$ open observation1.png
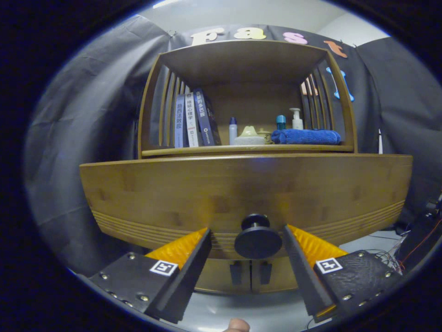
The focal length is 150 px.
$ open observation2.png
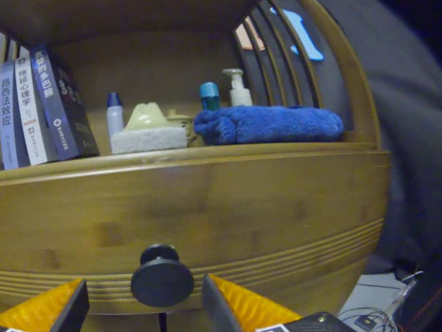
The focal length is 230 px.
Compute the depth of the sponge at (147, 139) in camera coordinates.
approx. 19.5 cm
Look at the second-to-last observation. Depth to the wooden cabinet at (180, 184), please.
approx. 14.9 cm
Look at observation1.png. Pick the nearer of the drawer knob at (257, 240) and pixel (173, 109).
the drawer knob at (257, 240)
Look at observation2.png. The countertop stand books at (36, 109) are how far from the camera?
approx. 27.8 cm
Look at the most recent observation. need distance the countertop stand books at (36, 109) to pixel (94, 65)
approx. 23.7 cm
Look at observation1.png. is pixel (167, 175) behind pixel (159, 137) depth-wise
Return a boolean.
false
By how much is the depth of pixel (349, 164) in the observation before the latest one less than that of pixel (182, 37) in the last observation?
39.1 cm
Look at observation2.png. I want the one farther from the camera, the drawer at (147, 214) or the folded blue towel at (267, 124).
the folded blue towel
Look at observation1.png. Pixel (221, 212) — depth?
approx. 14.6 cm
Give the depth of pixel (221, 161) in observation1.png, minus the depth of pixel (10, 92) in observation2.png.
-11.7 cm
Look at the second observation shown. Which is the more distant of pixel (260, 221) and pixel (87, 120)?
pixel (87, 120)
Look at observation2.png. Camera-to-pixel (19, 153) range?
approx. 27.7 cm
